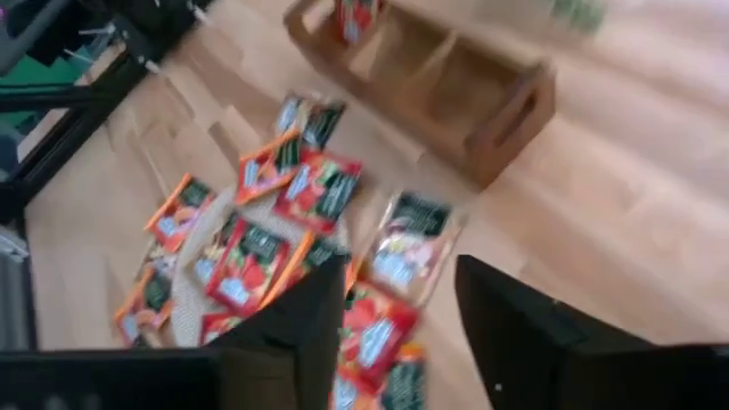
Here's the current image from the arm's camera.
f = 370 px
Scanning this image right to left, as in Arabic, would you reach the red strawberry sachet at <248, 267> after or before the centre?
after
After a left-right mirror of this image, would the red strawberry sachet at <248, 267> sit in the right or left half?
right
